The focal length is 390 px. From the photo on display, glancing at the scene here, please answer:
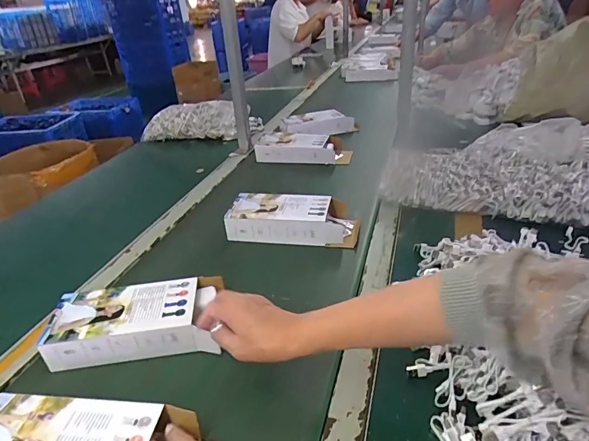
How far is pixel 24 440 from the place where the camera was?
0.381m

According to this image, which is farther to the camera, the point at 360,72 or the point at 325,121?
the point at 360,72

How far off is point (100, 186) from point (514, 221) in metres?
0.960

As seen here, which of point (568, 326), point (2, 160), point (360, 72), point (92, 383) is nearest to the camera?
point (568, 326)

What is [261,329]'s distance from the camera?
1.344ft

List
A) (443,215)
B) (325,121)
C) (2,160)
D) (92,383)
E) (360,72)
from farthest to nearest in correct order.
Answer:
(2,160), (360,72), (325,121), (443,215), (92,383)

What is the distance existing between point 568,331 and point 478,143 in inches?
29.88

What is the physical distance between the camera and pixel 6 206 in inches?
77.10

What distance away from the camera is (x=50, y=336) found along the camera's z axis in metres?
0.498

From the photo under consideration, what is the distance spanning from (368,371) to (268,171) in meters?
0.683

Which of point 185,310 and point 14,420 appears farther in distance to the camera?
point 185,310

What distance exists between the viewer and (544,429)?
0.362 m

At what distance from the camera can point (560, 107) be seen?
106.2cm

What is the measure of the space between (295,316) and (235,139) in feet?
2.801

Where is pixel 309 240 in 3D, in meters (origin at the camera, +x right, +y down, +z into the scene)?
(0.027, 0.037, 0.718)

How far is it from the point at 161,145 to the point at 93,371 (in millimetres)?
895

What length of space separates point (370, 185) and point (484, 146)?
27.8 centimetres

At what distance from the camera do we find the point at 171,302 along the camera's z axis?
0.541m

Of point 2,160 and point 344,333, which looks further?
point 2,160

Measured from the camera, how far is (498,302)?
12.55 inches

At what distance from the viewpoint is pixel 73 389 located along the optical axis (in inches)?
19.77

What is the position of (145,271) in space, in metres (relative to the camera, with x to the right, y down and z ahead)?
(-0.265, 0.091, 0.700)

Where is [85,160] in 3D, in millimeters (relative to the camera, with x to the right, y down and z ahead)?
(-1130, -324, 2127)
